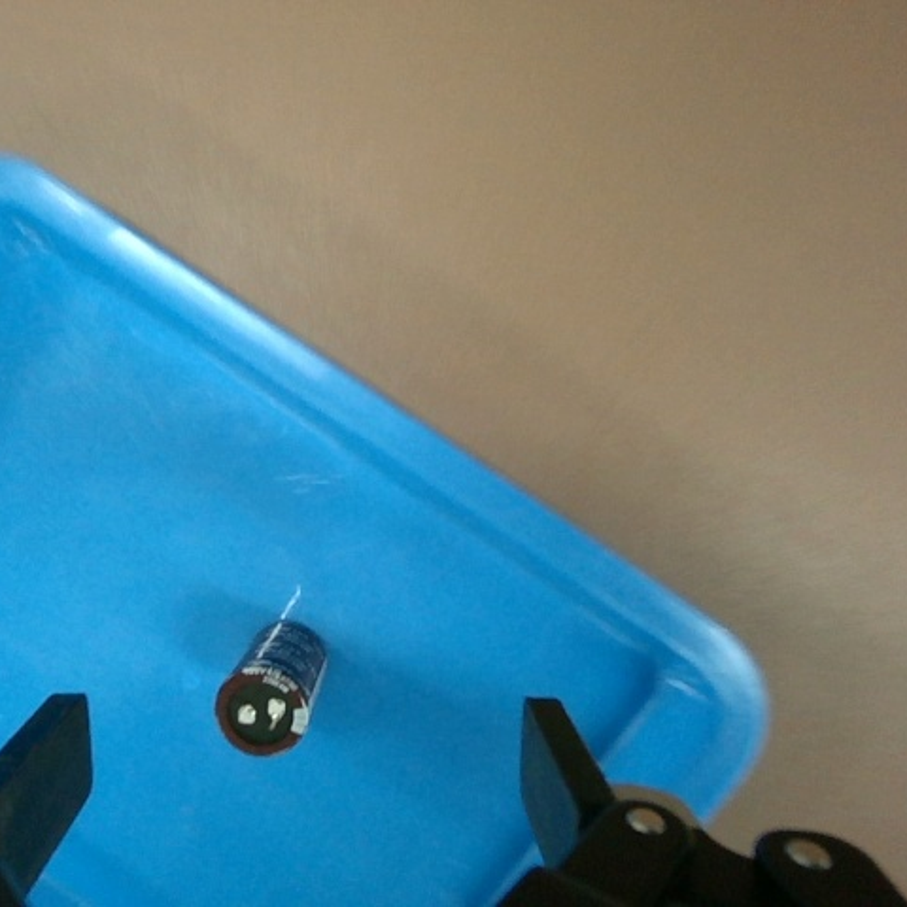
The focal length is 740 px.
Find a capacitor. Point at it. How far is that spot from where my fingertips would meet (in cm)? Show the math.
Where the fingertips would meet: pixel (305, 738), depth ≈ 16.4 cm
Capacitor: pixel (267, 694), depth ≈ 22.3 cm
Forward = object depth − fingertip depth = 22.3 − 16.4 = 5.9 cm
Right of the fingertips ≈ -1.5 cm
Down from the fingertips ≈ 0.9 cm
Straight-line distance = √(forward² + right² + down²) = √(5.9² + (-1.5)² + 0.9²) = 6.2 cm
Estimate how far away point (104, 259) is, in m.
0.231
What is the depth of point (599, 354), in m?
0.249
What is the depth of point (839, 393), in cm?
24.2
